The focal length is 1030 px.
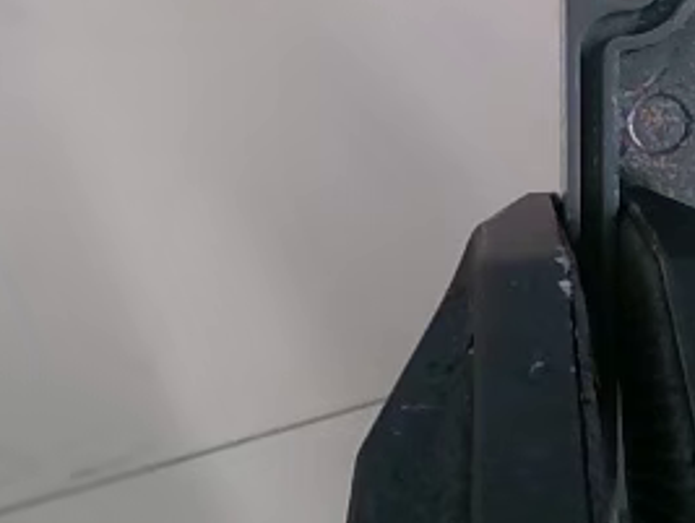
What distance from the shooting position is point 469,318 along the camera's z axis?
74 mm

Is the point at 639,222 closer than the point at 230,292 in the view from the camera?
Yes

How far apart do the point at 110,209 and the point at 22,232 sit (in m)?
0.022

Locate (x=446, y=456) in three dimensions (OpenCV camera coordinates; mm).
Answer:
(6, 12, 65)

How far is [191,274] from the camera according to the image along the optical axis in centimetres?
26.3

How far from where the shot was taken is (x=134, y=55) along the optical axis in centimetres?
30.6

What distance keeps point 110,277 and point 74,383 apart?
30 mm

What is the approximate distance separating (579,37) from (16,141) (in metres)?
0.219

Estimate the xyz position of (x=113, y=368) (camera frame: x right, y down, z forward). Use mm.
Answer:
(-52, 23, 243)

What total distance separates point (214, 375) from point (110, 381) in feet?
0.074

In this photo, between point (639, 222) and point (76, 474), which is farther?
point (76, 474)

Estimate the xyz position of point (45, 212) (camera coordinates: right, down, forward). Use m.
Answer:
(-0.074, -0.013, 0.267)

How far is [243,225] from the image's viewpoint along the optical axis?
0.275m

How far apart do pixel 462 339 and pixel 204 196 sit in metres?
0.213

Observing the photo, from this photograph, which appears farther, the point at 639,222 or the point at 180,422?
the point at 180,422

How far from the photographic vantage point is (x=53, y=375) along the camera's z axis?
9.42 inches

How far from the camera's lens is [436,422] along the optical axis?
6.7cm

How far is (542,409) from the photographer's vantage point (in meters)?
0.064

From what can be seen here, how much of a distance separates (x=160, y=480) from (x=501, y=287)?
168mm

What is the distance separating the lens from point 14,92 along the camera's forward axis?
289 mm

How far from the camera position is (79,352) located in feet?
0.801
